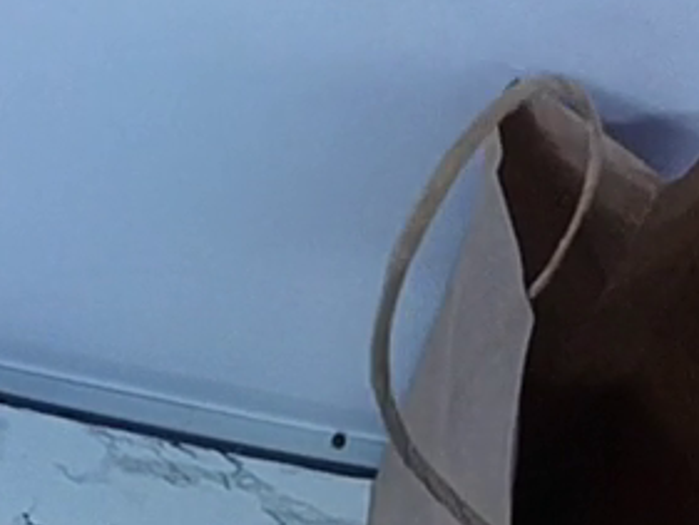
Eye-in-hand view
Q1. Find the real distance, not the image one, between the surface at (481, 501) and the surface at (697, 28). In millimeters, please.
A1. 201

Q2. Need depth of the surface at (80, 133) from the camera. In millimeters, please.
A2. 393

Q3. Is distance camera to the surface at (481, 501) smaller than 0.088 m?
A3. No

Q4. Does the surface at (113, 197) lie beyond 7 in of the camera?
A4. Yes

